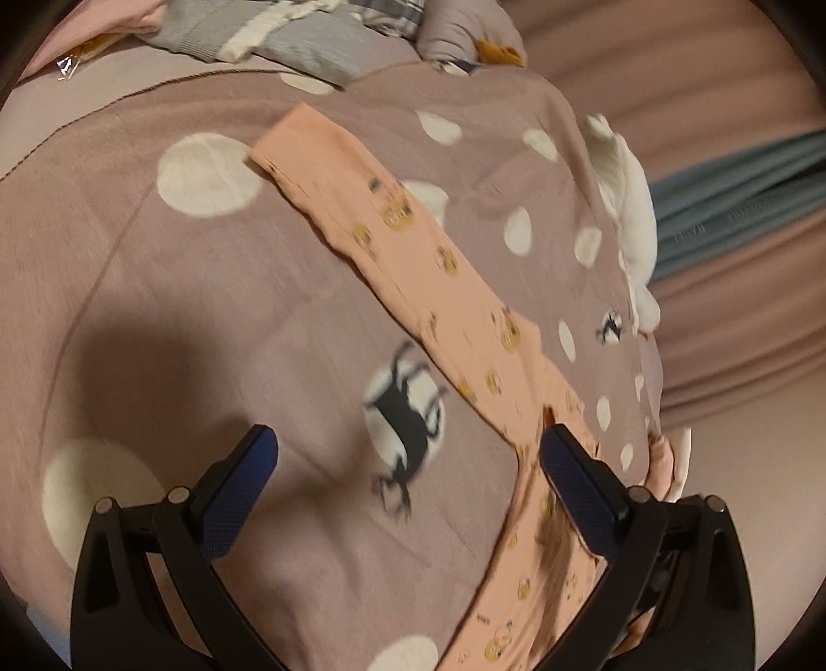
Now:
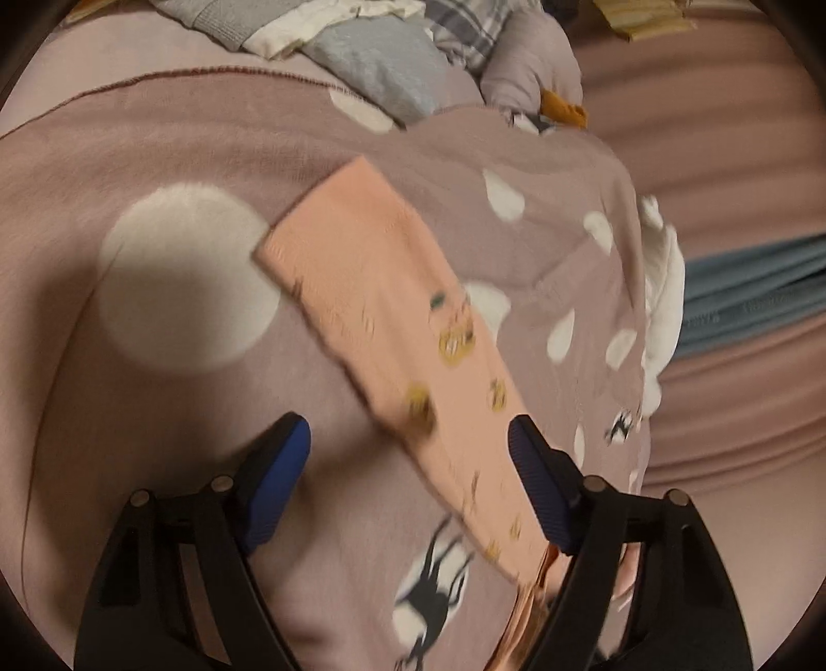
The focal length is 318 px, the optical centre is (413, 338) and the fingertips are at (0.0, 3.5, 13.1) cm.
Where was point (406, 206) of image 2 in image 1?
[342, 130]
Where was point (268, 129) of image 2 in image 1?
[244, 99]
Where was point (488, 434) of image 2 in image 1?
[443, 288]
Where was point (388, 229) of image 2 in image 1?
[328, 141]
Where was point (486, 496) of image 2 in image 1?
[448, 337]
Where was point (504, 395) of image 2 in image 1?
[453, 261]
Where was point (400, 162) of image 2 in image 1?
[340, 110]
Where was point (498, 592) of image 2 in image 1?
[487, 443]
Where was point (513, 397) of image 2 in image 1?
[467, 268]
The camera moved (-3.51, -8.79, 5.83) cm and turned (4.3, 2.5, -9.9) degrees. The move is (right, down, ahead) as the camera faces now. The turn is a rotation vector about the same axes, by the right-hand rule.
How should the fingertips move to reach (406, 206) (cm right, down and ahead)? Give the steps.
Same point in image 1: (342, 130)
Lens distortion: too large to triangulate
Depth ≈ 15.9 cm
Right of the camera ≈ -0.4 cm
Down from the camera ≈ -7.0 cm
From the fingertips = (right, down, depth) − fingertips = (-0.4, -7.0, 15.9) − (0.0, 3.5, 13.1) = (-0.4, -10.5, 2.8) cm
Between the fingers? no
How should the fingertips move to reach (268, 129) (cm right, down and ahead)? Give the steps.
Same point in image 1: (244, 99)
Lens distortion: too large to triangulate
Depth ≈ 11.1 cm
Right of the camera ≈ -6.7 cm
Down from the camera ≈ -9.6 cm
From the fingertips = (right, down, depth) − fingertips = (-6.7, -9.6, 11.1) − (0.0, 3.5, 13.1) = (-6.7, -13.1, -2.0) cm
Between the fingers? no
